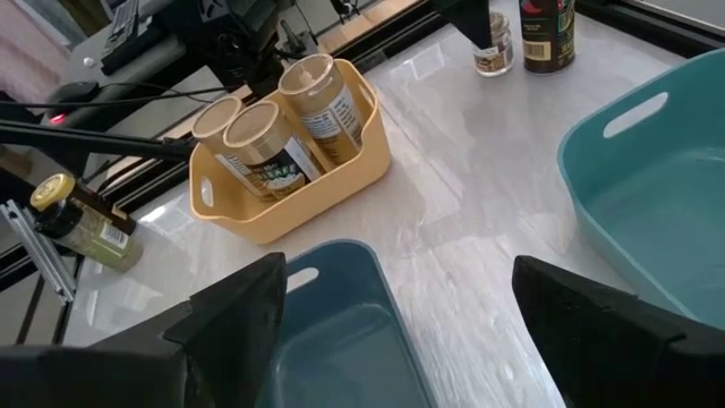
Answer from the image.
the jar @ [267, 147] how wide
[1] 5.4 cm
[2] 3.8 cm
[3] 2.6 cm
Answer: [1] 5.4 cm
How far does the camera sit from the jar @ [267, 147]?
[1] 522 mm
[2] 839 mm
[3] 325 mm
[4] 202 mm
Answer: [3] 325 mm
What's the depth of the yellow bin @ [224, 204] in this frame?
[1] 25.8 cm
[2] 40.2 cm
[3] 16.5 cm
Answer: [2] 40.2 cm
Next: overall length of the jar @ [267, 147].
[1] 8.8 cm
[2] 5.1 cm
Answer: [1] 8.8 cm
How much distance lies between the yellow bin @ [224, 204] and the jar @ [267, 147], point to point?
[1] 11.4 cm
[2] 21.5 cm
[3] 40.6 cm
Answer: [1] 11.4 cm
